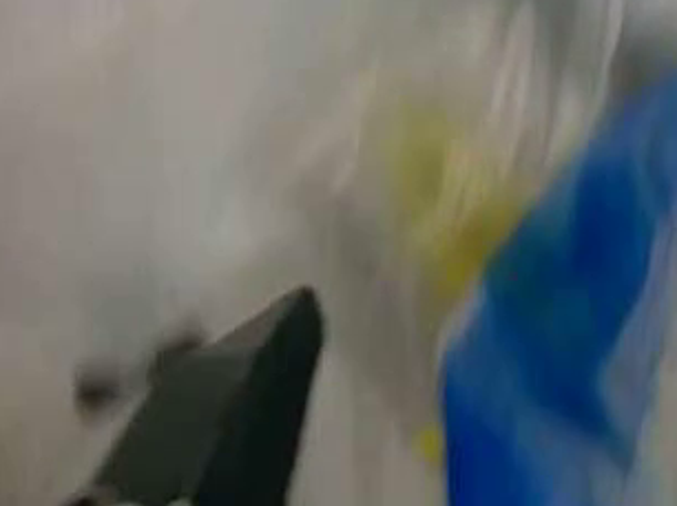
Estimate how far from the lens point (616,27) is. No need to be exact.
approximately 22 cm
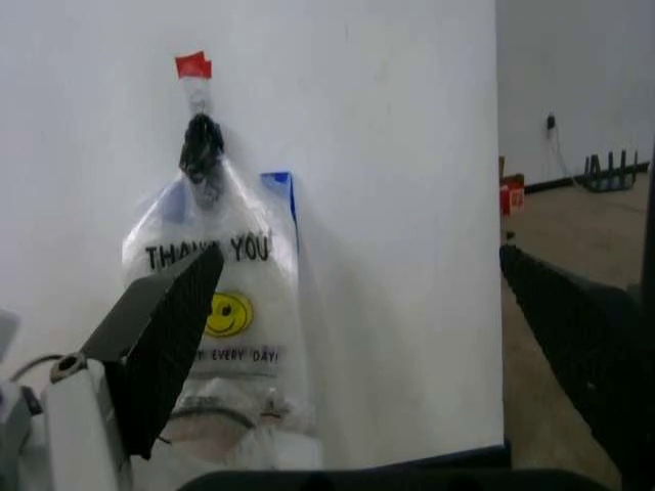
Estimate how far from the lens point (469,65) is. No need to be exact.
approximately 56 cm
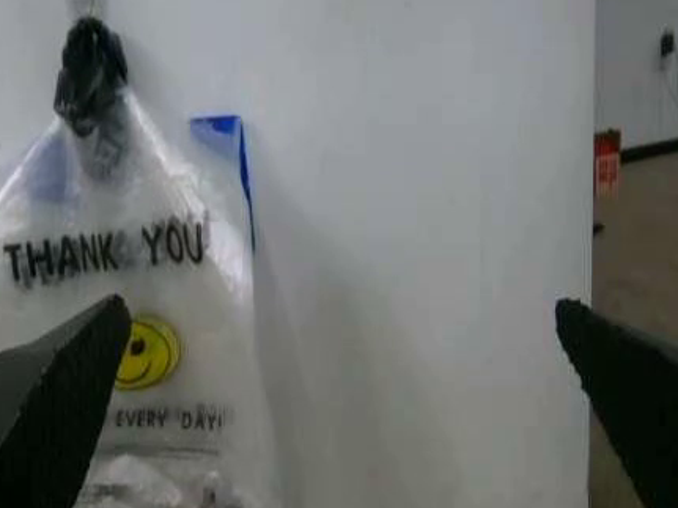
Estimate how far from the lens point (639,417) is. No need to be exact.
approximately 10 cm
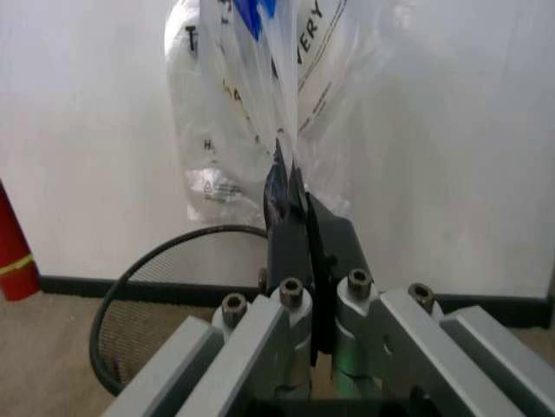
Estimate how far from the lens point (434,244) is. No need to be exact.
approximately 55 cm
